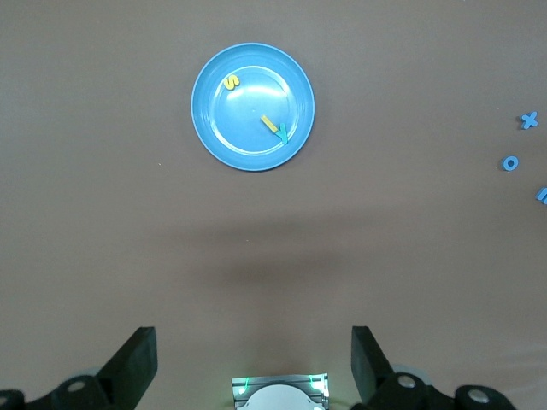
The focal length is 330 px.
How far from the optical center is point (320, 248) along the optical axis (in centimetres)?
60.8

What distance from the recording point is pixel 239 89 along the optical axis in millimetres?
540

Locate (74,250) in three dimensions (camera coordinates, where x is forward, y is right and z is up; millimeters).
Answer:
(608, -373, -78)

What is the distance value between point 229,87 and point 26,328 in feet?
1.99

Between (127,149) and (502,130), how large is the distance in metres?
0.64

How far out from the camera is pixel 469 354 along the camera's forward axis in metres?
0.66

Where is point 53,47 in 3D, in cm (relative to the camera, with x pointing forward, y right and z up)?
(53.3, -36.1, 26.2)

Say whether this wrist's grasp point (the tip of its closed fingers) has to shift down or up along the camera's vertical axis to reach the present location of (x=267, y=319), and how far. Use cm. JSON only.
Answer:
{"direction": "down", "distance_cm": 15.1}

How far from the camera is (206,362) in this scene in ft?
2.17

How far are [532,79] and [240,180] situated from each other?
20.31 inches

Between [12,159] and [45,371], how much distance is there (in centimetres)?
42.8

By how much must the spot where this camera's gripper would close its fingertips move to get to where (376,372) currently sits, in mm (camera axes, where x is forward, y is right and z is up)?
(-50, 45, 5)

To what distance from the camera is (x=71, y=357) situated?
65.9 centimetres

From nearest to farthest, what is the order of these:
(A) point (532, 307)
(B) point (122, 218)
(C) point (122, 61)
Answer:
(C) point (122, 61) → (B) point (122, 218) → (A) point (532, 307)

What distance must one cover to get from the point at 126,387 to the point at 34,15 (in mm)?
638

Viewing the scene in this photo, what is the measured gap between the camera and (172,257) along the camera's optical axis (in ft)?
2.01

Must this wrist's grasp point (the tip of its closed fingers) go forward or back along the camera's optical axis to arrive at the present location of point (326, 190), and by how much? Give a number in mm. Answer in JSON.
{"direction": "forward", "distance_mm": 420}

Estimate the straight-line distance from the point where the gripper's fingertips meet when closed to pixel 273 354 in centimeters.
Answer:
54.4

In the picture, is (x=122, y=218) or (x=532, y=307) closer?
(x=122, y=218)

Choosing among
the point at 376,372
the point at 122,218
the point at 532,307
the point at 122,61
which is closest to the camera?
the point at 376,372

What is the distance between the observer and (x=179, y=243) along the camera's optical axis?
23.83 inches

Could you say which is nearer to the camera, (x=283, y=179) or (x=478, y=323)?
(x=283, y=179)

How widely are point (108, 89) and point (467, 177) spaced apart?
63.2cm

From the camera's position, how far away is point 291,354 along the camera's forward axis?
0.66 m

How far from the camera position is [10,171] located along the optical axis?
0.58 m

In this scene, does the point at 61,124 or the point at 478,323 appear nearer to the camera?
the point at 61,124

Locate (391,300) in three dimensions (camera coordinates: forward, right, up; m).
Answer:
(0.631, 0.221, -0.175)
